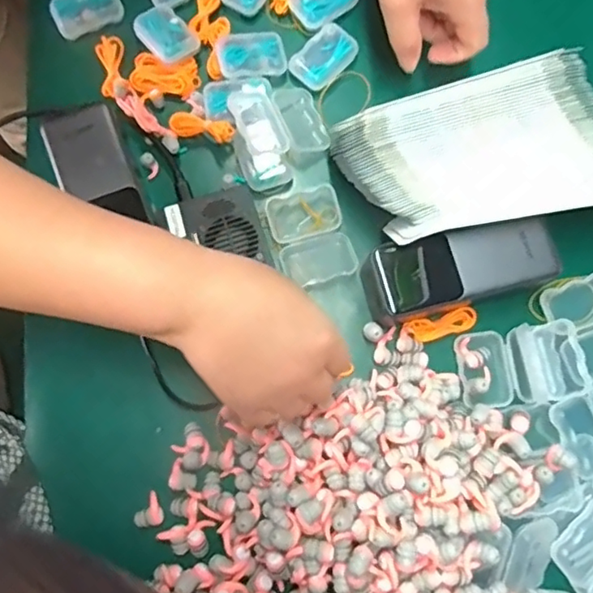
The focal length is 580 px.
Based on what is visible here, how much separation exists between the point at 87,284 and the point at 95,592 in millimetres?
166

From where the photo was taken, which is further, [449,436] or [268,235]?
[268,235]

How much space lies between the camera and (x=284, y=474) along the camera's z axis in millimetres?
386

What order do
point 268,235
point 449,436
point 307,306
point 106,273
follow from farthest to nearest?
point 268,235 > point 449,436 > point 307,306 > point 106,273

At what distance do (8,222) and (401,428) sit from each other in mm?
265

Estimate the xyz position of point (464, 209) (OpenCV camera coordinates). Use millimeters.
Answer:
(115, -59, 397)

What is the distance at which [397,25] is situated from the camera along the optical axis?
42.1 centimetres

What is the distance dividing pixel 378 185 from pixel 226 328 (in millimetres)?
157

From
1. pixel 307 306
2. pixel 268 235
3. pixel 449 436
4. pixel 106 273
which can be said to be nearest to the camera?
pixel 106 273

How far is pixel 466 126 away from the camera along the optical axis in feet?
1.32

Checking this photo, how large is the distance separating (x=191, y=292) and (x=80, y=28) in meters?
0.31

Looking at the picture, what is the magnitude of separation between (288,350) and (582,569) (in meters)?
0.27

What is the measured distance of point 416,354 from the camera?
428 mm

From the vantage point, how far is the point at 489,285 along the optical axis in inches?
15.80

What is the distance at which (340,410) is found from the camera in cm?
40.1

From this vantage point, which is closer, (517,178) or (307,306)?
(307,306)

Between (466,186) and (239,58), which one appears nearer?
(466,186)

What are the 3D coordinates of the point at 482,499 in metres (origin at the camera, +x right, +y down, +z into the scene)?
(0.119, 0.131, 0.371)

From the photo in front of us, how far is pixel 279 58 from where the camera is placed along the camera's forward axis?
0.48 meters

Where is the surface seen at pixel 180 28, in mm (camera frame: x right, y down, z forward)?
(-95, -218, 470)

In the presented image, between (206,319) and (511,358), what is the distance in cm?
24.5

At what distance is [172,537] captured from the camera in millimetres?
396

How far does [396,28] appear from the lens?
423 millimetres
